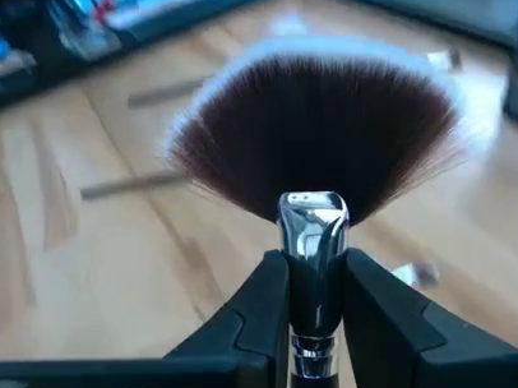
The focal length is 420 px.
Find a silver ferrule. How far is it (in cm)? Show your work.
Position in the image: (314, 216)
Edge pixels: (313, 192), (313, 377)
Apparent span = 377 − 192 = 185 px
Real span ≈ 4.4 cm
Depth = focal length × real span ÷ apparent span = 420 × 4.4 ÷ 185 = 10.0 cm
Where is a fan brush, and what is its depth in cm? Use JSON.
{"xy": [311, 133], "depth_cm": 10.8}
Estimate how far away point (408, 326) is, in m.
0.07
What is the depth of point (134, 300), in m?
0.27
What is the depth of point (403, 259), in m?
0.26
